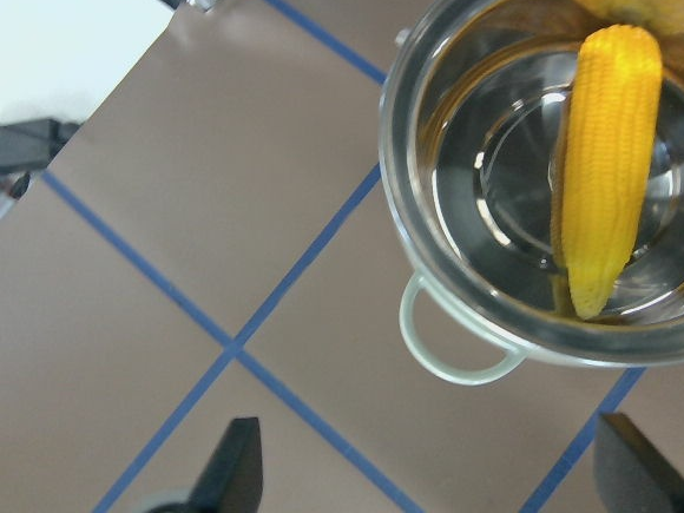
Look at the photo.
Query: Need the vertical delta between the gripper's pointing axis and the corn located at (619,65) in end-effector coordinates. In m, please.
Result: Up 0.137 m.
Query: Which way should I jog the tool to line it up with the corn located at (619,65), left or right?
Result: Right.
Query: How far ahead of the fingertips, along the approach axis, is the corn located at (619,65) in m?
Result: 0.173 m.
